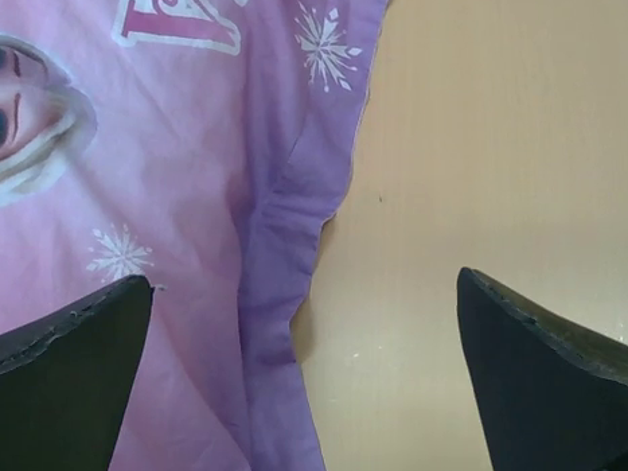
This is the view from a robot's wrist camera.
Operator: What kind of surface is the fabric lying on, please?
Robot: A smooth, light tan surface
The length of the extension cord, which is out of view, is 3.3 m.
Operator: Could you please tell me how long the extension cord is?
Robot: 3.3 m
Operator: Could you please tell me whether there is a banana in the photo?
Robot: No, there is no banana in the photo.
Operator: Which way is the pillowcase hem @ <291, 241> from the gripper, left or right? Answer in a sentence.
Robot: Relative to the gripper, the pillowcase hem @ <291, 241> is on the left.
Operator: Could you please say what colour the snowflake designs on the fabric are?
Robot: White
